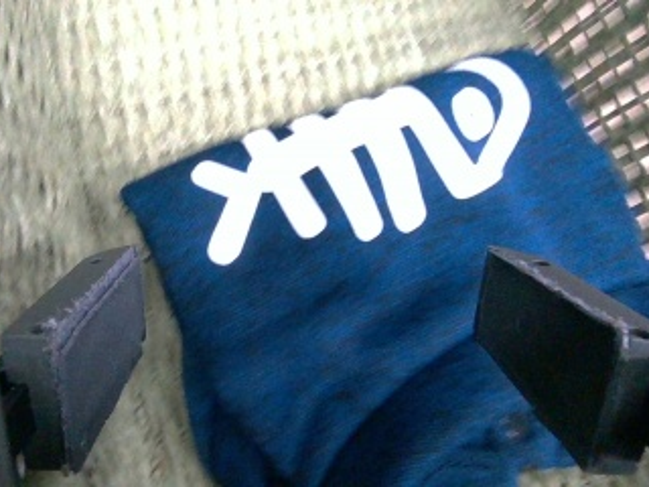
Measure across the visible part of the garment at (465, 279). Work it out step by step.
True size ≈ 22.0 cm
Edges: (184, 374), (634, 223)
Apparent size = √((634 − 184)² + (374 − 223)²) = 475 px
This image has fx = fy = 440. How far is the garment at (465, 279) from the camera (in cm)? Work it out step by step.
Depth = focal length × true size ÷ apparent size = 440 × 22.0 ÷ 475 = 20.4 cm
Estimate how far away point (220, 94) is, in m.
0.224
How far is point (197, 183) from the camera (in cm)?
19.7
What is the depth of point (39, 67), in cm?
19.9
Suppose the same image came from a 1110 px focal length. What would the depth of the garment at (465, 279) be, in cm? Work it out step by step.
Depth = focal length × true size ÷ apparent size = 1110 × 22.0 ÷ 475 = 51.4 cm
